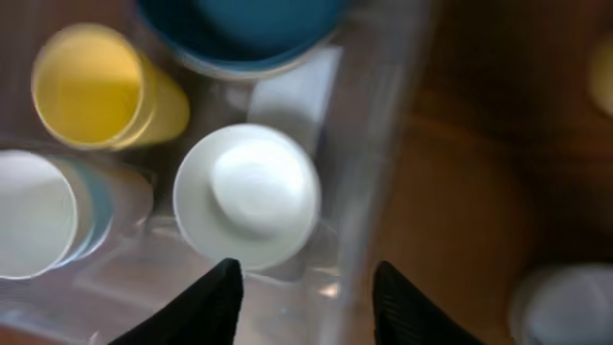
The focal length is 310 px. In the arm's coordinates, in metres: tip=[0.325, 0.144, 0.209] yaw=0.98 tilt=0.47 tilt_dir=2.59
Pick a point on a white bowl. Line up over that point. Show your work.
White bowl: pixel (247, 195)
Going straight down, the gripper lands at: (308, 219)
Gap right in the image ≈ -0.057 m
Gap up in the image ≈ 0.020 m
Image right, in the arm's axes = (cos(yaw), sin(yaw)) = (cos(0.98), sin(0.98)) = (0.557, 0.830)
Image up, in the arm's axes = (-sin(yaw), cos(yaw)) = (-0.830, 0.557)
Move = gap right × image right + gap up × image up = -0.057 × (0.557, 0.830) + 0.020 × (-0.830, 0.557) = (-0.048, -0.036) m
Goal = tip + move = (0.325, 0.144) + (-0.048, -0.036) = (0.277, 0.108) m
Distance to move = √((-0.048)² + (-0.036)²) = 0.060 m
Lined up before moving (within 0.02 m)? 0.060 ≥ 0.02, so no
